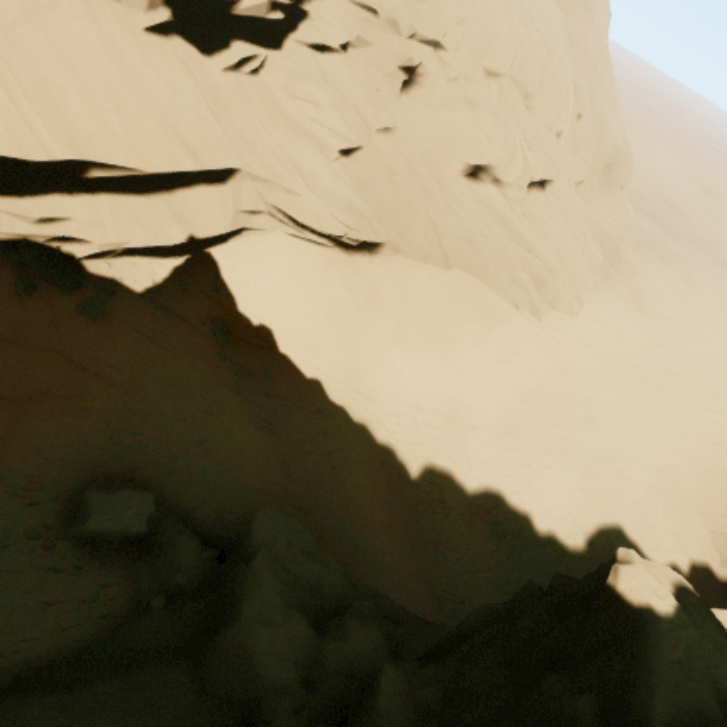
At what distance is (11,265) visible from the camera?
14759 mm

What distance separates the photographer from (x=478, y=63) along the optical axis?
21.5 meters

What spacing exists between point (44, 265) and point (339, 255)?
976 centimetres

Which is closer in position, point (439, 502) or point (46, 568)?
point (46, 568)

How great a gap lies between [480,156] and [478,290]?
19.4 ft

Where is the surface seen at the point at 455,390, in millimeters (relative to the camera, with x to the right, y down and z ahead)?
(4303, 1231, 24472)

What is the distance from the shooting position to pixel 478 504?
22.1 metres

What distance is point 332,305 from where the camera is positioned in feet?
70.1

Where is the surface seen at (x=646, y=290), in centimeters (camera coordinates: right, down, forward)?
(1983, -510, 3550)

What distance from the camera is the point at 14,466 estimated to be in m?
13.2

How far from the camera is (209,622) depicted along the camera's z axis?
11.9 m

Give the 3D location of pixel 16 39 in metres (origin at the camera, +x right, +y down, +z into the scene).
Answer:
(-7.01, -6.66, 12.13)

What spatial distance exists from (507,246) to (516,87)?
7.10 meters

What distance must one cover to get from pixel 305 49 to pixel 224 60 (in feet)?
11.1

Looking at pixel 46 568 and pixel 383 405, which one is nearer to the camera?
pixel 46 568

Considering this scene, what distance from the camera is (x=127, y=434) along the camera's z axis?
15.1m

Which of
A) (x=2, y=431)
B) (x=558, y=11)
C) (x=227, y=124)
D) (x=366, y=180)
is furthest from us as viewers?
(x=558, y=11)

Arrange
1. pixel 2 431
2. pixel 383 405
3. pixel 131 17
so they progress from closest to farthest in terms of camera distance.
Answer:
pixel 2 431, pixel 131 17, pixel 383 405

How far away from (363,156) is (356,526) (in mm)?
13531

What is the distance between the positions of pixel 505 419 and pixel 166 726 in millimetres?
18401

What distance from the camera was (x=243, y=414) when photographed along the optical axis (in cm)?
1777

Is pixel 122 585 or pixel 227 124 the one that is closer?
pixel 122 585

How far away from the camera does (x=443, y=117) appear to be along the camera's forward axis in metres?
22.1
